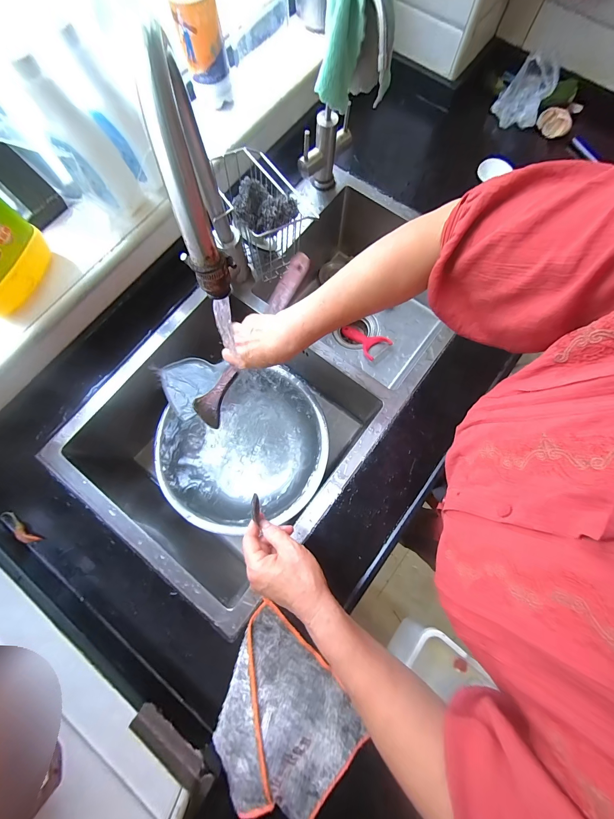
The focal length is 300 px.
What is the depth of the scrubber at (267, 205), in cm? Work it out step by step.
Endpoints: (238, 188), (297, 216)
True size ≈ 9.3 cm
Apparent size = √((297 - 238)² + (216 - 188)²) = 65 px
Depth = focal length · true size / apparent size = 300 · 9.3 / 65 = 42.9 cm
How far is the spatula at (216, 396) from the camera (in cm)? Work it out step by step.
Endpoints: (299, 252), (202, 421)
True size ≈ 29.4 cm
Apparent size = √((299 - 202)² + (421 - 252)²) = 195 px
Depth = focal length · true size / apparent size = 300 · 29.4 / 195 = 45.2 cm
